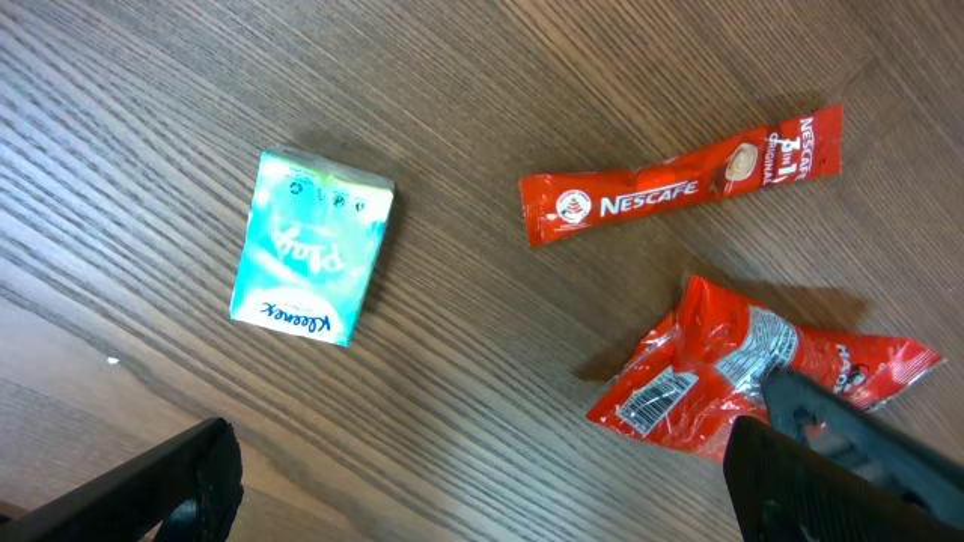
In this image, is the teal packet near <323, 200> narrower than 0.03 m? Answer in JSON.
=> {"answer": false}
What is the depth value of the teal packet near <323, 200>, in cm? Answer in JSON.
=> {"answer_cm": 18.6}
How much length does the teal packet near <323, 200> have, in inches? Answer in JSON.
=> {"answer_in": 2.9}
